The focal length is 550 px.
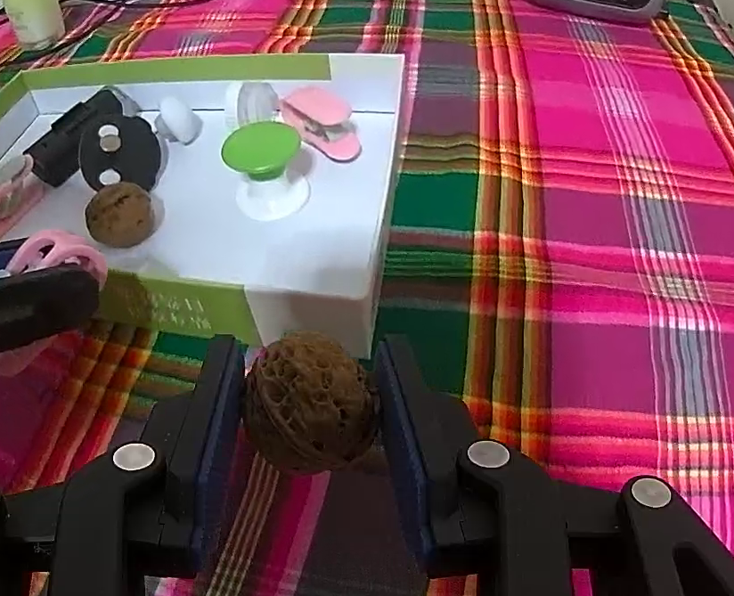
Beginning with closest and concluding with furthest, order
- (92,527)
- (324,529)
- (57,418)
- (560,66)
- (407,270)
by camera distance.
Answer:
(92,527)
(324,529)
(57,418)
(407,270)
(560,66)

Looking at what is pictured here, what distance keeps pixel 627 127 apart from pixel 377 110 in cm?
13.8

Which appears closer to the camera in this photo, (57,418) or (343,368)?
(343,368)

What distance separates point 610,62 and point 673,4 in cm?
16.1

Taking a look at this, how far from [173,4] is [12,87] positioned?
0.178 m

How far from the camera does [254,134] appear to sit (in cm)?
22.1

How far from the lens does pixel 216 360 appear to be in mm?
109

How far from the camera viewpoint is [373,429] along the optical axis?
0.111 m

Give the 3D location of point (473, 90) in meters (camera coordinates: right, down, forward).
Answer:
(0.061, -0.113, 0.286)

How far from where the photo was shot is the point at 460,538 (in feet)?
0.243

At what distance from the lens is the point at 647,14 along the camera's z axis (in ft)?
1.065

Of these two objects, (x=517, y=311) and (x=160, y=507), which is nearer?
(x=160, y=507)

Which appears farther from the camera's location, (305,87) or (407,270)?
(305,87)

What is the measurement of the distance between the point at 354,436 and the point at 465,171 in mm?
167

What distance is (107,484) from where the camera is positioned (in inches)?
2.84

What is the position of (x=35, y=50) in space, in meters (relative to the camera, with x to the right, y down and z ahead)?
(-0.285, -0.207, 0.374)

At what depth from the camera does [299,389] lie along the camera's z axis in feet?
0.350

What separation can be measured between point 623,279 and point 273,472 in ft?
0.486

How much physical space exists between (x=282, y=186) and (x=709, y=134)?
0.240 meters

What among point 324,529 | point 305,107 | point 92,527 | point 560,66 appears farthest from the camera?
point 560,66

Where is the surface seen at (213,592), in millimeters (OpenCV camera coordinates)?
(-42, 89, 141)

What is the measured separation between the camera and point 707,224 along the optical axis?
0.218m

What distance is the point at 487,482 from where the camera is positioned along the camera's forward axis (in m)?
0.079
